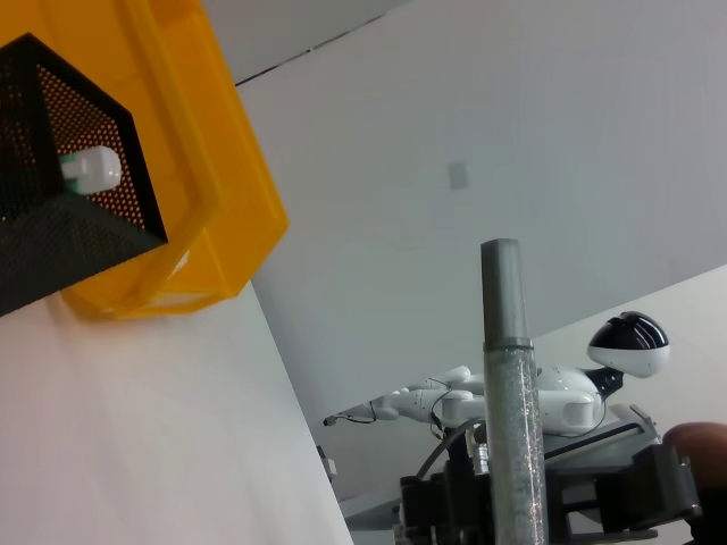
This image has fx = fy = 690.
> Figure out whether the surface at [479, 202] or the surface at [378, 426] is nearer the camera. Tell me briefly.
The surface at [479, 202] is closer to the camera.
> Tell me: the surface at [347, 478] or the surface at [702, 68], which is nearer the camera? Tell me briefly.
The surface at [702, 68], by the look of it.
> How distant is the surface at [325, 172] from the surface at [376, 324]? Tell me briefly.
About 0.189 meters apart.
